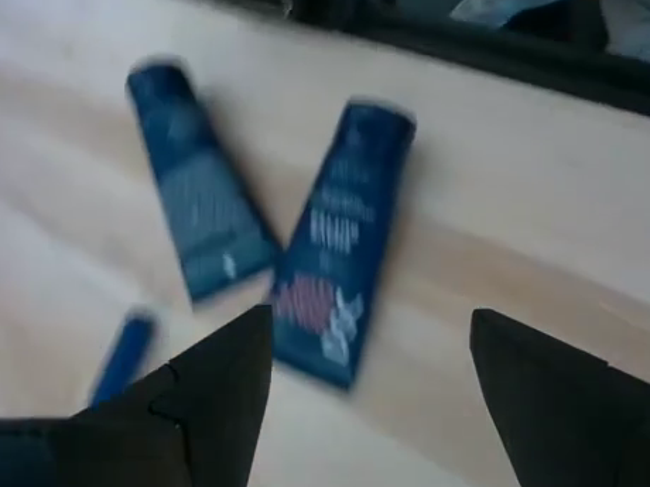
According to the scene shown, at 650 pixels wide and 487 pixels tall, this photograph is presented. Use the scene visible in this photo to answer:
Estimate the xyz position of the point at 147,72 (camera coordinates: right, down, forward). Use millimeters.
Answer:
(-81, -78, 209)

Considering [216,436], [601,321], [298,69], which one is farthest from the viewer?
[298,69]

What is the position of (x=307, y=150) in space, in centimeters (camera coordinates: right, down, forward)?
(-0.8, -4.3, 21.2)

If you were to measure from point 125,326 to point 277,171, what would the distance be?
3.83 inches

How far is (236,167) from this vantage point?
221 mm

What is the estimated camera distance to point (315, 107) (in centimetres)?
21.8

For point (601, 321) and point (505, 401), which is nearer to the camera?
point (505, 401)

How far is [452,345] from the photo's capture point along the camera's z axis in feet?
0.55

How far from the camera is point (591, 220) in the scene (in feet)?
0.54

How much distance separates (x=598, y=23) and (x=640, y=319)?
0.12 metres

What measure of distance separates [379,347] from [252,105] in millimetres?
136

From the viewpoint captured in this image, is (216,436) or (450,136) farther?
(450,136)

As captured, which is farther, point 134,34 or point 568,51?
point 134,34

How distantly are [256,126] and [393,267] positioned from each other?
101 mm

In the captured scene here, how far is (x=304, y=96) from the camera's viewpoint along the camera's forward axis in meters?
0.22

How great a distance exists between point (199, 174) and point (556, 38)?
0.16 meters

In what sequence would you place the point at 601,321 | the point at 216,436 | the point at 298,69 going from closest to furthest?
the point at 216,436 → the point at 601,321 → the point at 298,69

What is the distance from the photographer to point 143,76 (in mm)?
209

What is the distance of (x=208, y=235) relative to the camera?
7.83 inches

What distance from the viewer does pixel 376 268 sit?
0.17 meters

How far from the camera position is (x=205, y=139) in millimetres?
203

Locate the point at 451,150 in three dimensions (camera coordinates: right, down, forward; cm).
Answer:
(5.3, -3.9, 18.9)

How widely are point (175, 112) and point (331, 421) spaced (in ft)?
0.48
